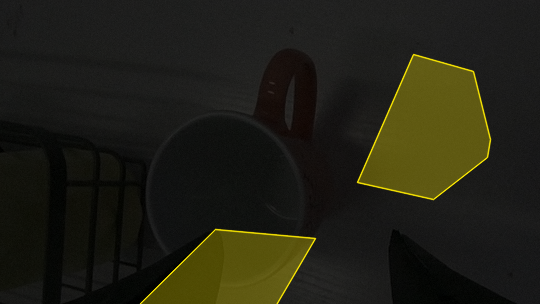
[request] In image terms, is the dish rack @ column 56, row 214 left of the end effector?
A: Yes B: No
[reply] A
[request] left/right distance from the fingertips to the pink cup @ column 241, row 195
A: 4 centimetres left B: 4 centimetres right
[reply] A
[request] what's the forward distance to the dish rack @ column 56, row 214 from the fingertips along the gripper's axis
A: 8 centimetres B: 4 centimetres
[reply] B
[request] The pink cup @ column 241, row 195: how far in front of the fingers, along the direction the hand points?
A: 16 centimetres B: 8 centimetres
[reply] B
